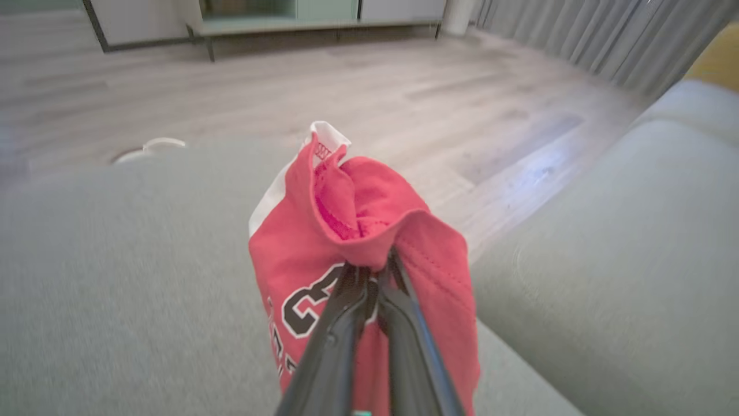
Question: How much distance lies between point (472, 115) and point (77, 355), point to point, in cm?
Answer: about 166.6 cm

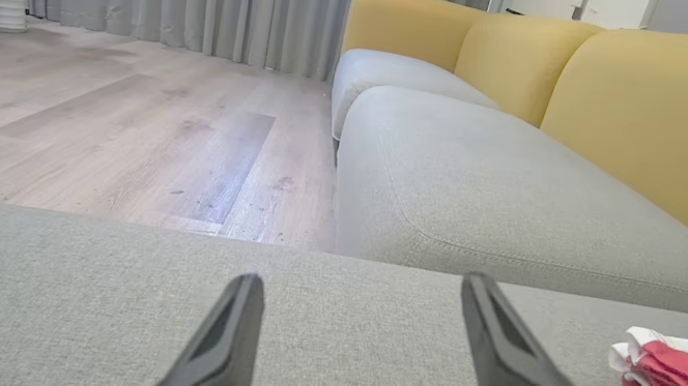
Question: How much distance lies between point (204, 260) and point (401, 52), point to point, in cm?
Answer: about 254.6 cm

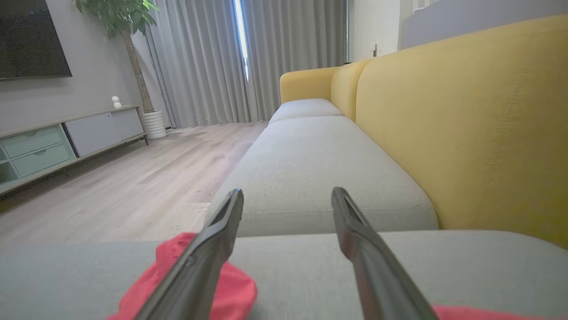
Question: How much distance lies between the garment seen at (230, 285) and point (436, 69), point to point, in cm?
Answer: about 64.6 cm

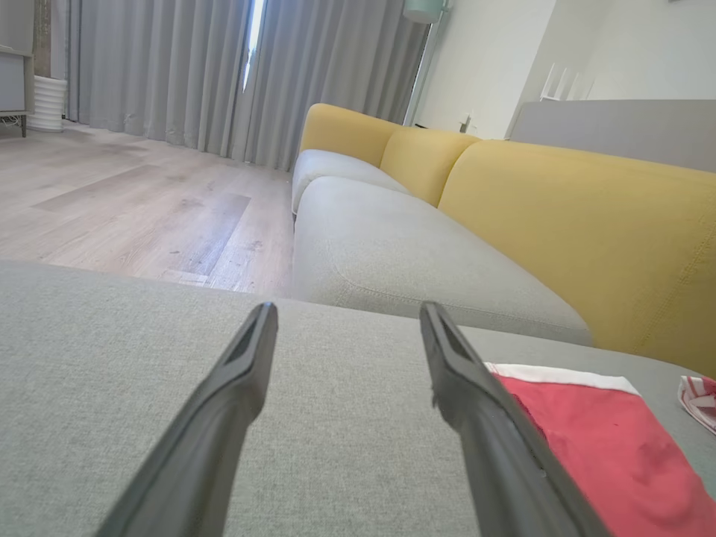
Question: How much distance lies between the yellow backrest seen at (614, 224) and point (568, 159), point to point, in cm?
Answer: about 31.0 cm

